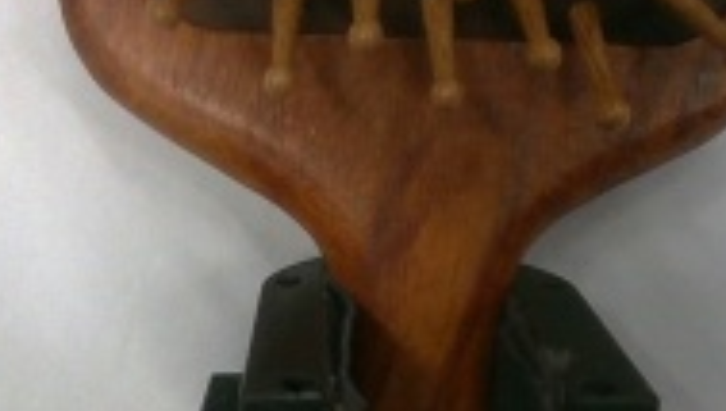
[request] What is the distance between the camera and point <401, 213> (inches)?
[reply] Depth: 3.1 inches.
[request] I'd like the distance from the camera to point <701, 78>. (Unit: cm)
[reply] I'd say 7.9 centimeters.
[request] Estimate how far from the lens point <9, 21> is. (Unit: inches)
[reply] Close to 3.9 inches.
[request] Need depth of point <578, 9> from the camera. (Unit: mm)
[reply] Estimated at 76 millimeters.
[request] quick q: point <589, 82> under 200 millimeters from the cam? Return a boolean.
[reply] True
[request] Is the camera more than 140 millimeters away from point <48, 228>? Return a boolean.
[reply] False
